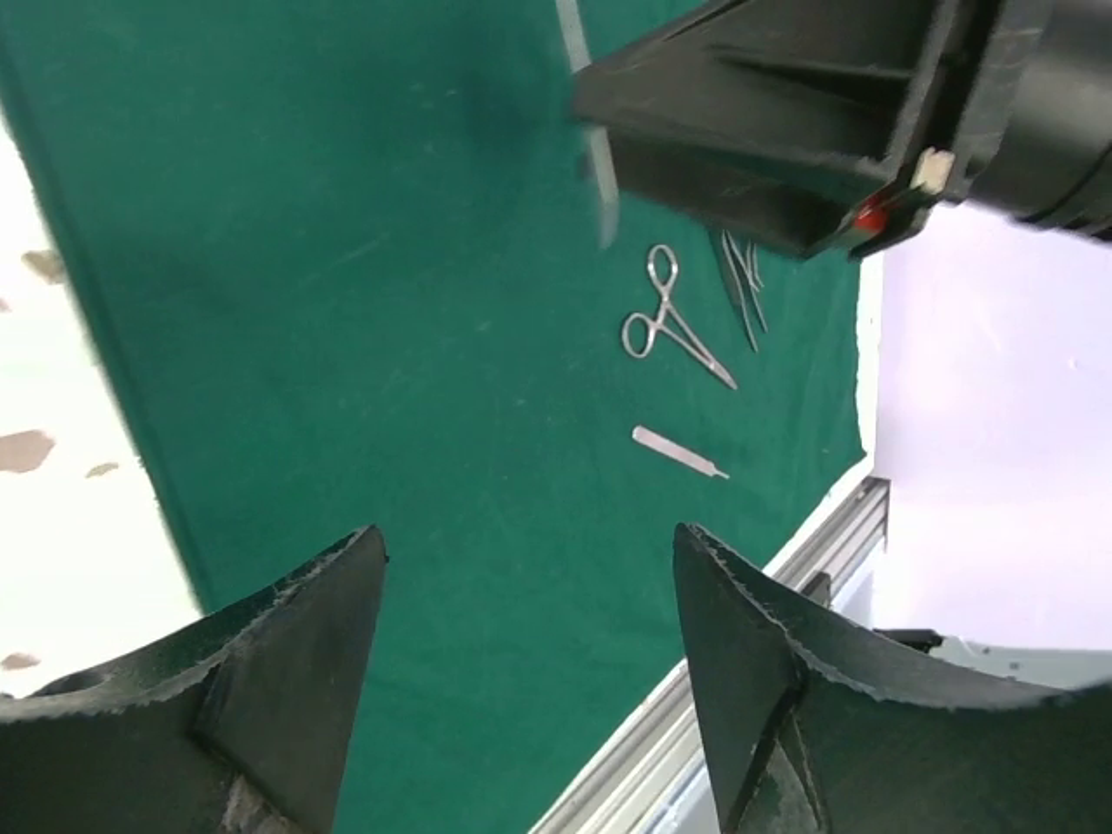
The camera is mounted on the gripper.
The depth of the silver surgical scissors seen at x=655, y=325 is 39.2 centimetres.
